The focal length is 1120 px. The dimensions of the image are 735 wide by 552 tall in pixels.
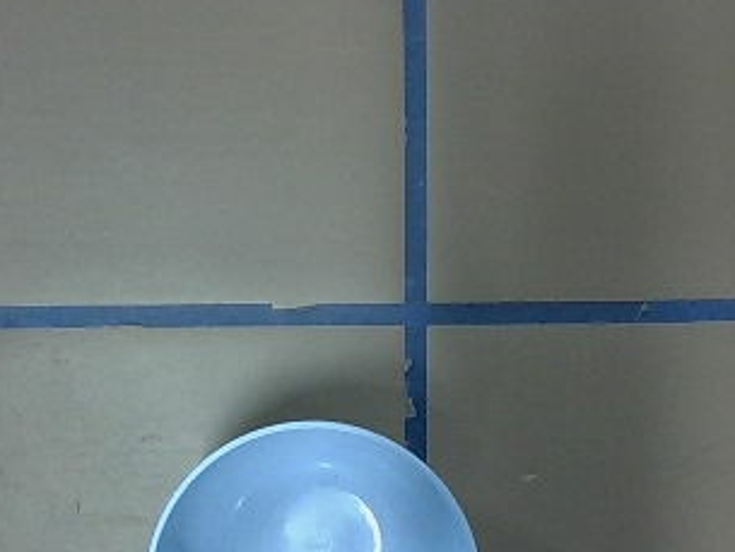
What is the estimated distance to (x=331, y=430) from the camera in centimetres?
46.0

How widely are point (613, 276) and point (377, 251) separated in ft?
0.339

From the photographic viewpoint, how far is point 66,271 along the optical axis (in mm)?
489

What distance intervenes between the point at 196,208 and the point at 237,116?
0.044 meters

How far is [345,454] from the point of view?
1.575 feet

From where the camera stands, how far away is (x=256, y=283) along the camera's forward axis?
490 mm

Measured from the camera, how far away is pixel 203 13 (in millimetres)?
479

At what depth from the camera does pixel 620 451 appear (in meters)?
0.493

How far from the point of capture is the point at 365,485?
49.0 cm

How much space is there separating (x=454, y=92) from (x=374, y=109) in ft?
0.115

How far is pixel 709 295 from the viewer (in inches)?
19.11

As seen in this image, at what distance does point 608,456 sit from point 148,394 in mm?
204

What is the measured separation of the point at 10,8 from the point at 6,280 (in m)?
0.118

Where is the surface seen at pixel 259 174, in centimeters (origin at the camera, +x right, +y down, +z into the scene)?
(-4.7, -4.4, 48.5)

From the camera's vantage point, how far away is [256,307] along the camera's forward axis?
491mm

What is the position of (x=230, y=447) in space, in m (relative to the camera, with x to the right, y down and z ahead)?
(-0.054, 0.068, 0.445)

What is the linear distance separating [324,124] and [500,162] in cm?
7.8

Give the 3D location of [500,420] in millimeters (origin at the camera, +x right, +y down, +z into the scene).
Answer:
(58, 64, 494)
